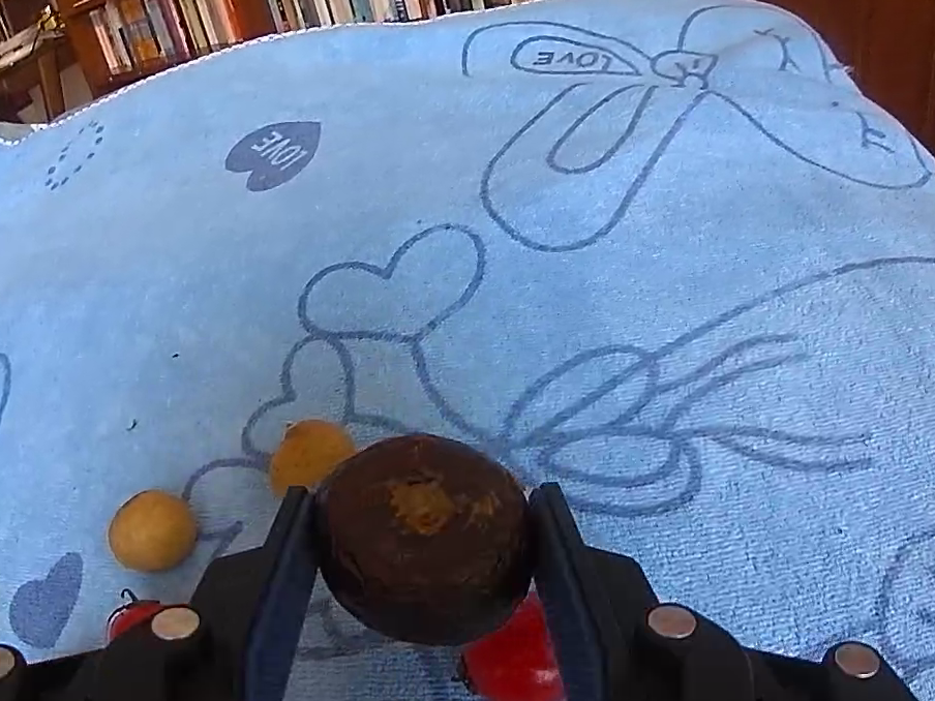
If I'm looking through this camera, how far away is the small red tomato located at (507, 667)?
5 inches
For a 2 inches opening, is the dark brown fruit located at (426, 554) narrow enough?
yep
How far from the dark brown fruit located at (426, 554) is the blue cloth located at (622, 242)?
7 inches
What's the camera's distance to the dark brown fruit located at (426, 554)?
4 inches
